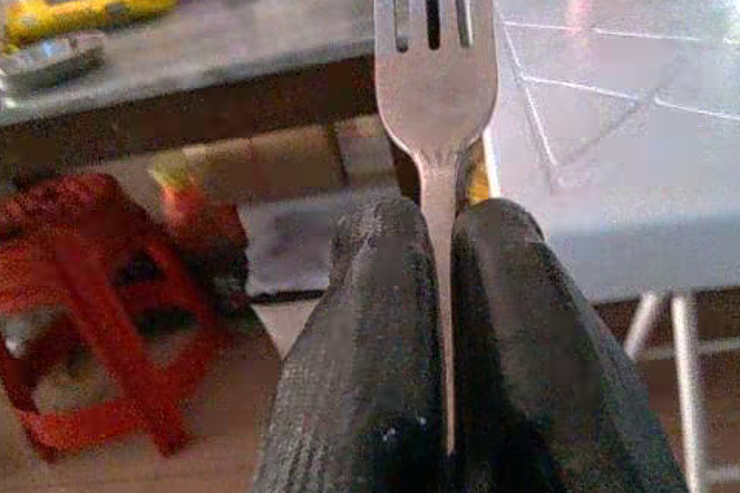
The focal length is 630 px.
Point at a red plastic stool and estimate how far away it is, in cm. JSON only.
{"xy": [53, 246], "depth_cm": 94.9}
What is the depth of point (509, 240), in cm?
8.2
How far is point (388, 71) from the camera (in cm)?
12.3
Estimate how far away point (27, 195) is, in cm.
109.4
